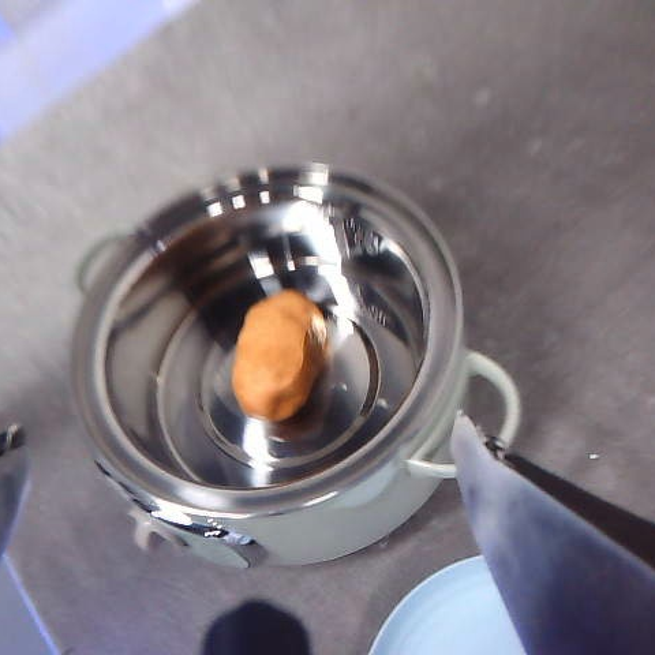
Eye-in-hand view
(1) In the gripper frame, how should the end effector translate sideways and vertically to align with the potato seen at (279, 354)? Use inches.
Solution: Right by 0.8 inches, down by 3.3 inches
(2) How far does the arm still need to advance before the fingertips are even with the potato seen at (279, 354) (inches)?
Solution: About 9.3 inches
